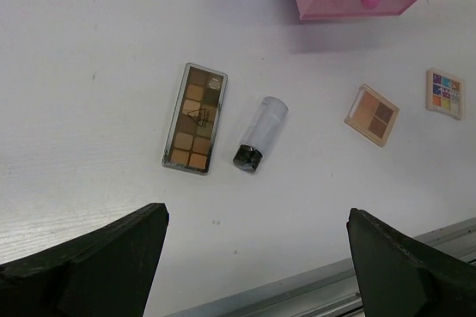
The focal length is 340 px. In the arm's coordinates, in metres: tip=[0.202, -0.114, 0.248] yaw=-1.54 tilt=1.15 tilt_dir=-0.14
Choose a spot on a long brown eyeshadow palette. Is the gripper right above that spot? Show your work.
Long brown eyeshadow palette: pixel (192, 137)
Going straight down, the gripper lands at: (190, 238)
Error right in the image ≈ -0.006 m
Error up in the image ≈ 0.114 m
Image right, in the arm's axes = (cos(yaw), sin(yaw)) = (cos(-1.54), sin(-1.54)) = (0.031, -1.000)
Image up, in the arm's axes = (-sin(yaw), cos(yaw)) = (1.000, 0.031)
Move = error right · image right + error up · image up = -0.006 · (0.031, -1.000) + 0.114 · (1.000, 0.031) = (0.114, 0.010) m
Target = tip + move = (0.202, -0.114) + (0.114, 0.010) = (0.316, -0.104) m
Length of the move = √(0.114² + 0.010²) = 0.114 m
Lined up (within 0.02 m)? 0.114 ≥ 0.02, so no
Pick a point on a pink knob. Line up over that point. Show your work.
Pink knob: pixel (370, 0)
Going straight down, the gripper lands at: (190, 238)
Error right in the image ≈ 0.162 m
Error up in the image ≈ 0.252 m
Image right, in the arm's axes = (cos(yaw), sin(yaw)) = (cos(-1.54), sin(-1.54)) = (0.031, -1.000)
Image up, in the arm's axes = (-sin(yaw), cos(yaw)) = (1.000, 0.031)
Move = error right · image right + error up · image up = 0.162 · (0.031, -1.000) + 0.252 · (1.000, 0.031) = (0.257, -0.154) m
Target = tip + move = (0.202, -0.114) + (0.257, -0.154) = (0.459, -0.268) m
Length of the move = √(0.257² + (-0.154)²) = 0.300 m
Already lined up (within 0.02 m)? 0.300 ≥ 0.02, so no
